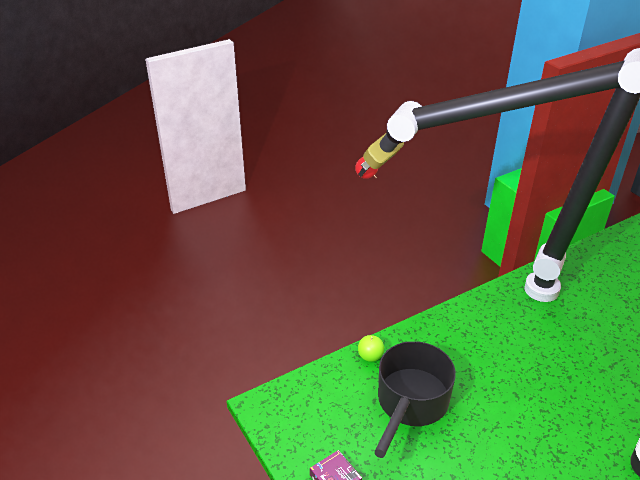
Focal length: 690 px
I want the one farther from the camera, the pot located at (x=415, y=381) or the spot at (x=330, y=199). the spot at (x=330, y=199)
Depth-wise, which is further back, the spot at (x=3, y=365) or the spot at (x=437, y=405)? the spot at (x=3, y=365)
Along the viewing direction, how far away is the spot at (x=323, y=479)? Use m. 1.41 m
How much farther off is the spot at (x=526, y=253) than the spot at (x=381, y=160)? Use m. 1.12 m
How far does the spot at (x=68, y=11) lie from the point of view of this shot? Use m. 3.89 m
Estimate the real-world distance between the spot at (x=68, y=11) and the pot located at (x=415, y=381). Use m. 3.22 m
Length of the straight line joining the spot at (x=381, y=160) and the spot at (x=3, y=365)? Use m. 1.82 m
